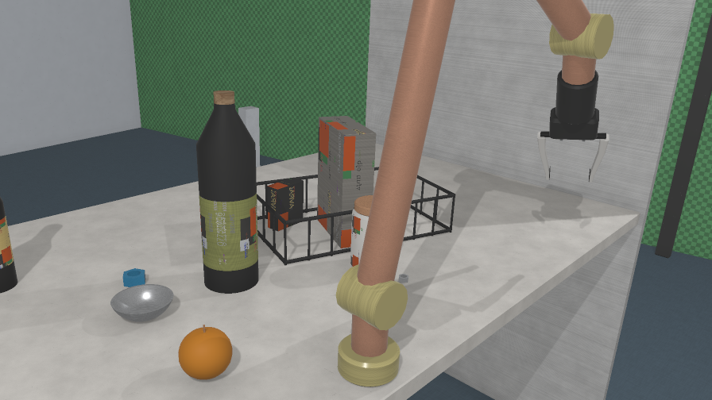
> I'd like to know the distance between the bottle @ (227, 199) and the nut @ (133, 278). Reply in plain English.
The estimated distance from the nut @ (133, 278) to the bottle @ (227, 199) is 21.1 cm.
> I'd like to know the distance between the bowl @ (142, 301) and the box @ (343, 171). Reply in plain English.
The estimated distance from the box @ (343, 171) to the bowl @ (142, 301) is 39.8 cm.
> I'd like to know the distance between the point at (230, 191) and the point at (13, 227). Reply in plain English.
The estimated distance from the point at (13, 227) to the point at (230, 191) is 55.3 cm.
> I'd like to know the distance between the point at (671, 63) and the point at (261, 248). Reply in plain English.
The estimated distance from the point at (261, 248) to the point at (671, 63) is 93.3 cm.
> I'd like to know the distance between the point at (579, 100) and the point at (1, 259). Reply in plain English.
The estimated distance from the point at (1, 259) to the point at (579, 100) is 90.6 cm.
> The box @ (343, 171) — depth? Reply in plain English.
The distance from the camera to the box @ (343, 171) is 103.6 cm.
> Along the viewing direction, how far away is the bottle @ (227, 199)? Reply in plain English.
Looking through the camera, the bottle @ (227, 199) is about 86.1 cm away.
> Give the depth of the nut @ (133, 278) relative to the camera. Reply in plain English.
The nut @ (133, 278) sits 91.5 cm from the camera.
